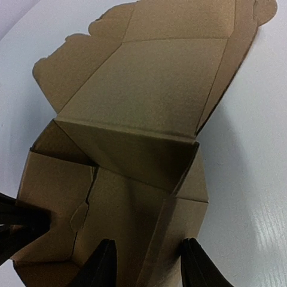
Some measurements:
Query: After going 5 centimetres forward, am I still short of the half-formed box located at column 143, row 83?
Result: Yep
